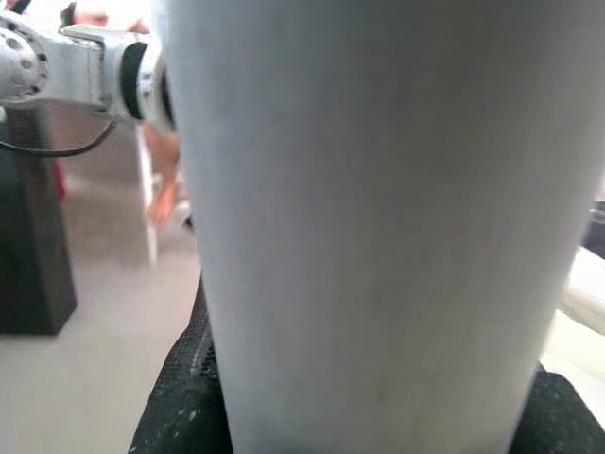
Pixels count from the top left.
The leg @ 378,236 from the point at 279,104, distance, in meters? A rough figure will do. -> 0.02
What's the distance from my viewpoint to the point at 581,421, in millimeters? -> 62
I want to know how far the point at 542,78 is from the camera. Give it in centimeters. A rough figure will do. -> 4
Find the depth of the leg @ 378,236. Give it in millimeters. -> 45
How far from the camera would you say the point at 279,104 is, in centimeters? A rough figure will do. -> 4
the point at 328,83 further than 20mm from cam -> Yes
